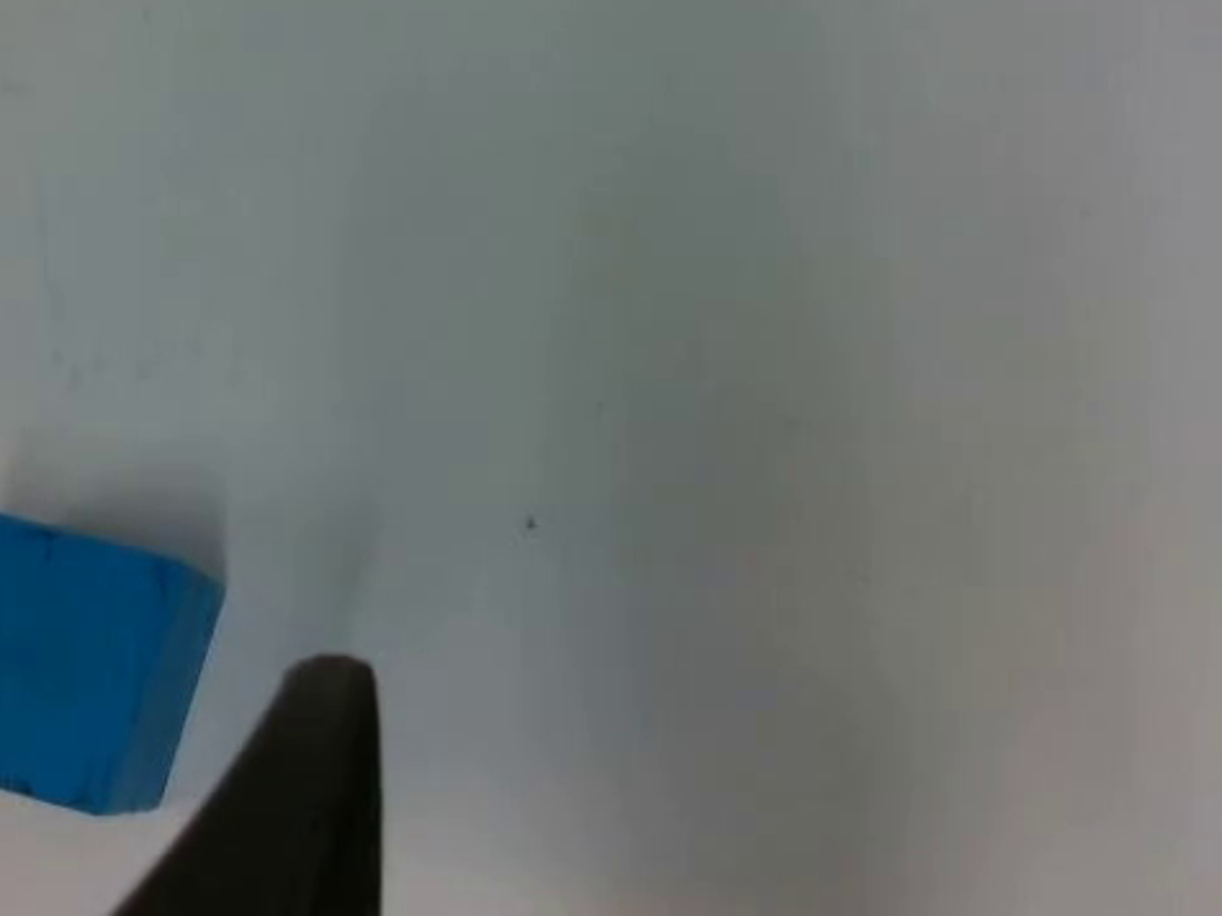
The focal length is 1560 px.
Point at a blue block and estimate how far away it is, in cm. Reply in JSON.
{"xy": [50, 657], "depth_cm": 29.8}
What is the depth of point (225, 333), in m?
0.365
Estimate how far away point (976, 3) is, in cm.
37.7
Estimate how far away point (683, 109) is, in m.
0.374
